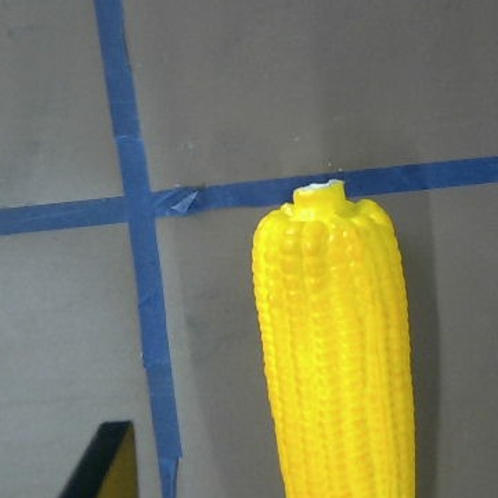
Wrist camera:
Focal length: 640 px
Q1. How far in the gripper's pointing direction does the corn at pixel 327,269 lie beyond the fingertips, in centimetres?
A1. Looks like 4.2 centimetres.

